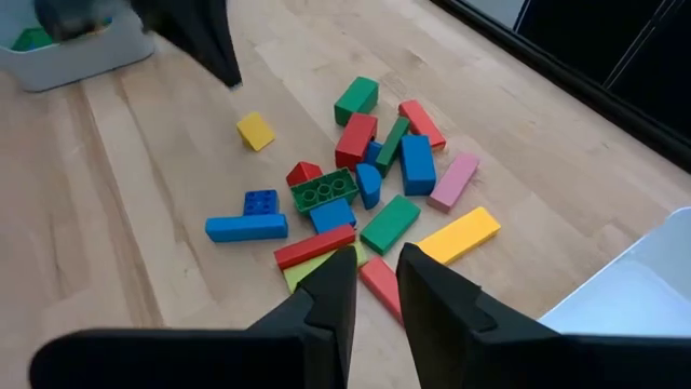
Prompt: Find the distance between the small red plastic block at (317, 244) and the camera. I need it in inches. Return JSON.
Response: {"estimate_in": 12.6}

Prompt: Looking at the picture, what's the actual width of the green block at (400, 214) (inches)? Return JSON.
Response: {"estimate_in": 1.2}

Prompt: If I drew a straight line from the green block at (400, 214) to the small red plastic block at (317, 244), how long would it be (inches)? Return JSON.
Response: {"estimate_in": 3.5}

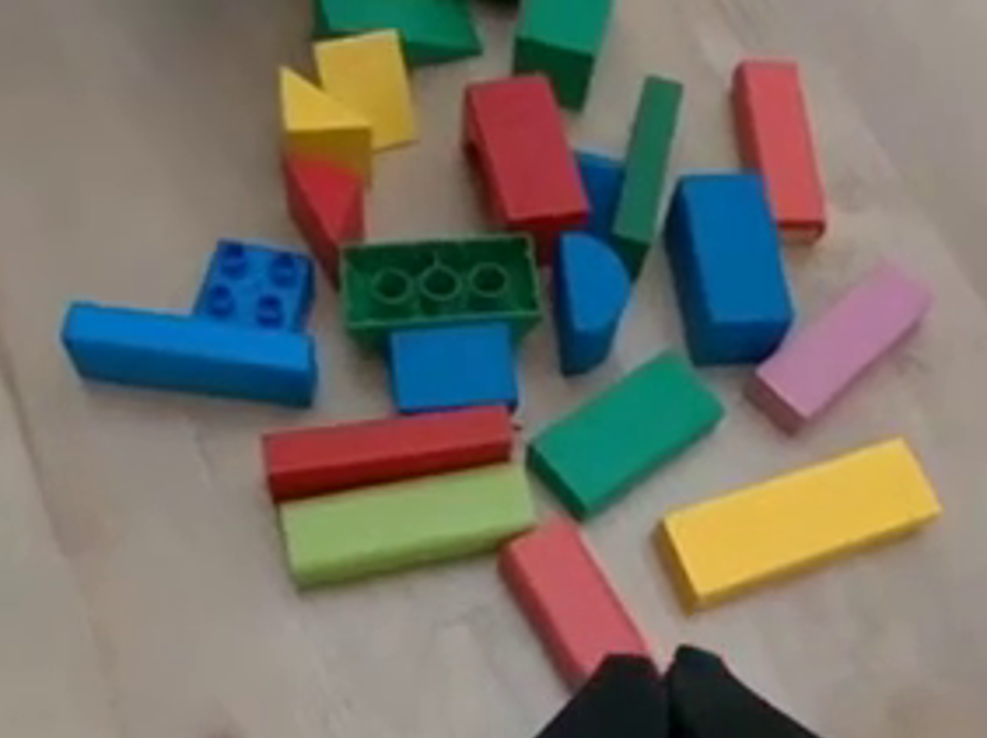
Prompt: Find the distance between the green block at (659, 407) and the camera. I need it in inches. Return JSON.
Response: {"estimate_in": 14.6}

Prompt: Looking at the picture, what's the actual width of the yellow bar at (743, 540) (inches)? Return JSON.
Response: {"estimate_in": 1.2}

Prompt: If I drew a straight line from the yellow bar at (743, 540) to the pink bar at (852, 334), how long would it be (inches)? Return JSON.
Response: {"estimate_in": 3.6}

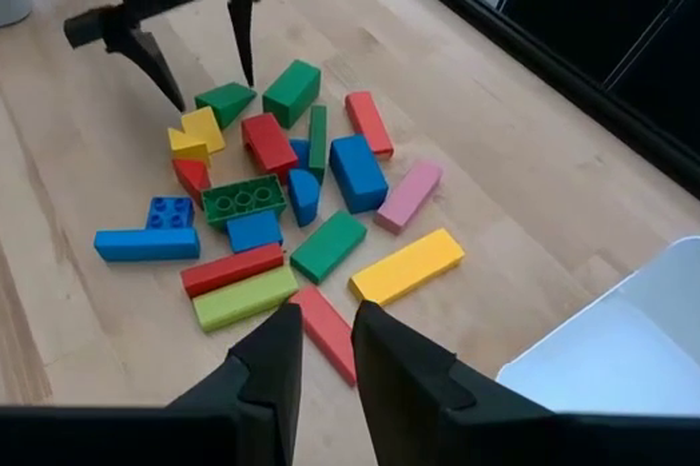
Prompt: Find the distance between the small red plastic block at (230, 269) and the camera. I need it in inches. Return JSON.
Response: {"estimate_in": 12.4}

Prompt: If I drew a straight line from the green block at (337, 238) to the small red plastic block at (230, 269), how long would it be (inches)? Return JSON.
Response: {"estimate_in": 3.5}

